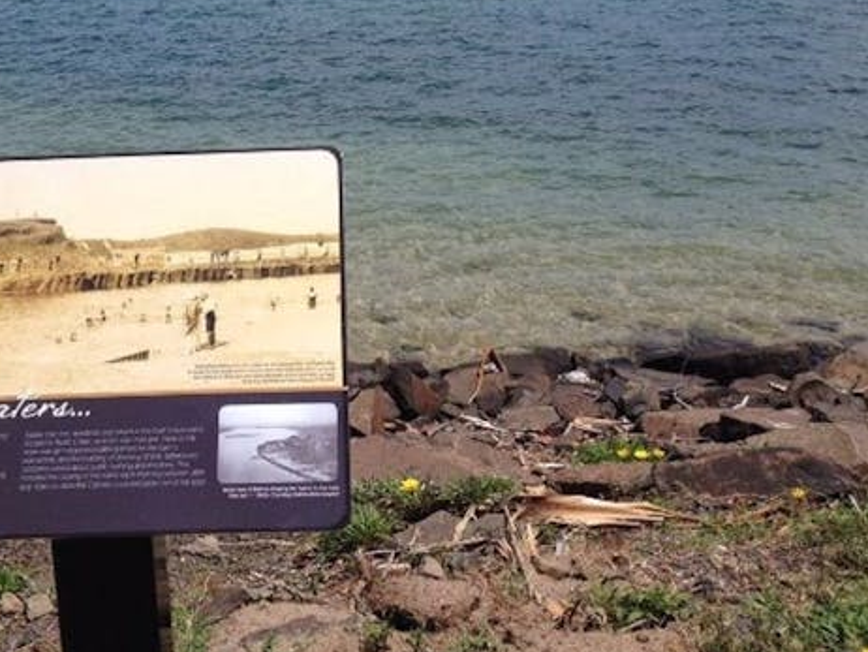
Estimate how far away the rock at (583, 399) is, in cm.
685.7
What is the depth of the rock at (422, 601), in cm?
396.3
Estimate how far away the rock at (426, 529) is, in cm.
452.0
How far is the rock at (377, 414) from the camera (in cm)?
643.4
